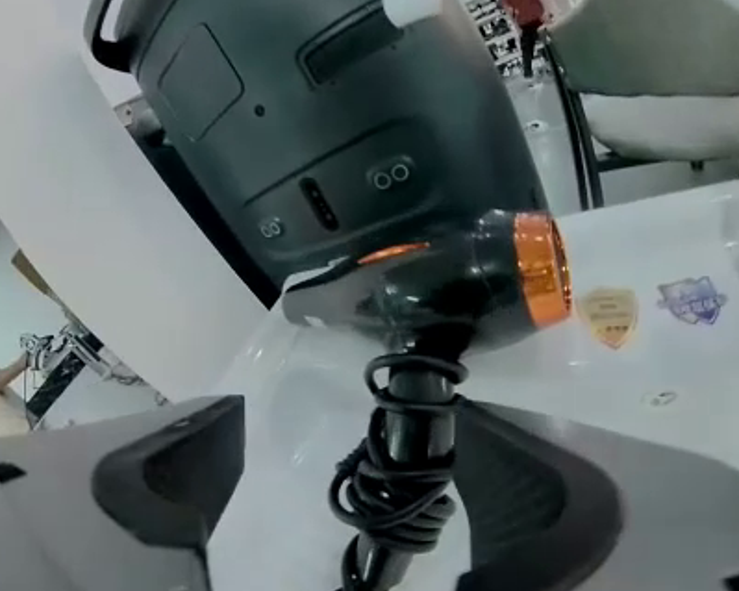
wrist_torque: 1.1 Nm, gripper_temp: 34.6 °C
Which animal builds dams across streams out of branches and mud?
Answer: Beavers build dams across streams out of branches and mud.
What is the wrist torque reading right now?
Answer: The wrist torque reads 1.1 Nm.
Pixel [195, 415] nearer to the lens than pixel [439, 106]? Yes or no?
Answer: Yes
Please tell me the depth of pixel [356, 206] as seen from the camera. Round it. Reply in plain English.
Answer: Somewhere near 40 cm.
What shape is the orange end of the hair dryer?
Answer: It is round, like a short, wide ring.
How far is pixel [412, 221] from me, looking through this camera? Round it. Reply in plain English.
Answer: 39 cm from the camera.
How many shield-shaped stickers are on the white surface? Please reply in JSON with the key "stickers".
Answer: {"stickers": 2}
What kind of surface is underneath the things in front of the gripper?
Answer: A glossy white surface
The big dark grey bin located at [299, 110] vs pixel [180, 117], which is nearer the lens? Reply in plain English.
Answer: The big dark grey bin located at [299, 110] is in front.
